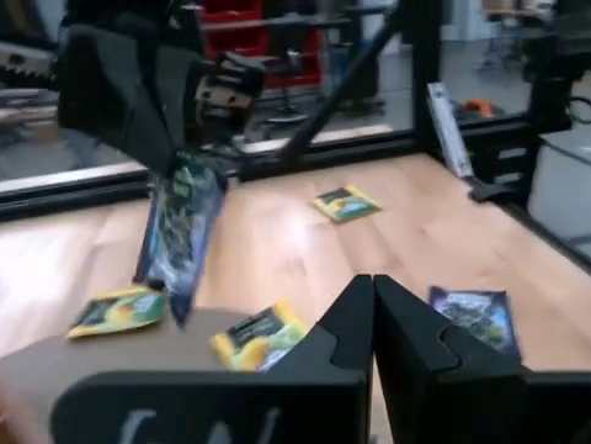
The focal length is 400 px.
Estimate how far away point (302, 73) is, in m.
3.488
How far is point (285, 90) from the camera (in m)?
3.537
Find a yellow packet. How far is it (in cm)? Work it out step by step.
Pixel: (257, 341)
Edges: (223, 362), (300, 320)
Size in the image = √((300 - 223)² + (362 - 320)²) = 88 px
Actual size ≈ 6.5 cm
Distance = focal length × actual size / size in the image = 400 × 6.5 / 88 = 29.5 cm
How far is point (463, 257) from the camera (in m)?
0.389
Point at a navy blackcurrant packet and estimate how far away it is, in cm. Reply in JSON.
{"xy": [477, 310], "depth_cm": 31.6}
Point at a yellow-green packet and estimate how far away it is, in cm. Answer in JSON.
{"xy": [124, 310], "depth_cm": 34.8}
